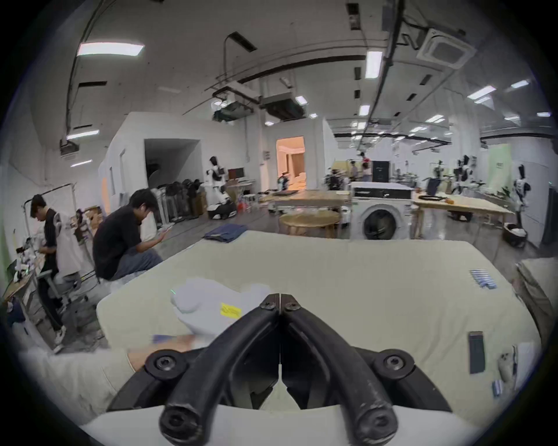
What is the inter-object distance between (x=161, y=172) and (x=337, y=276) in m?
7.313

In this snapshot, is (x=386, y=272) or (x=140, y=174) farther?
(x=140, y=174)

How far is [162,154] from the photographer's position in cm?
472.5

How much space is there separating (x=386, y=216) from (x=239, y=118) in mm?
6422

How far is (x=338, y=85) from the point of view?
18.204 ft

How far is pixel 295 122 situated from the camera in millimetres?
5806

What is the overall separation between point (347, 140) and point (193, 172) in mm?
7021

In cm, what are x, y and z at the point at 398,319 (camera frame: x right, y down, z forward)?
(39.0, 31.4, 38.4)

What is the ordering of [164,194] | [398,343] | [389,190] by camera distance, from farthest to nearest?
[164,194]
[389,190]
[398,343]

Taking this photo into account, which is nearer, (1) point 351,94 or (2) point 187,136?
(2) point 187,136

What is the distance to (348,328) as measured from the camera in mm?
411

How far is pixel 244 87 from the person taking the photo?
3.328 meters

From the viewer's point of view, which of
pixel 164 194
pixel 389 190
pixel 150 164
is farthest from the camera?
pixel 150 164

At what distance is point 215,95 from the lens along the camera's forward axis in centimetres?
374.3

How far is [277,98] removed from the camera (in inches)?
170.97

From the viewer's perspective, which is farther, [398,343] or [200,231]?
[200,231]

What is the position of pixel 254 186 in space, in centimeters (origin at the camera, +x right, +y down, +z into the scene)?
(-98.5, -144.8, 638.1)

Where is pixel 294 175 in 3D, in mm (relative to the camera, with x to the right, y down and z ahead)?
(650, -1991, 6742)

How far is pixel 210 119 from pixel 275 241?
20.342 feet

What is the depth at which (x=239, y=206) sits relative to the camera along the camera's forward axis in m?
4.770

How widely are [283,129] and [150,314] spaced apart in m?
7.034

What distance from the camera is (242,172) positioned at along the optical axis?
589.3 centimetres

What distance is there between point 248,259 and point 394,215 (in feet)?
4.365
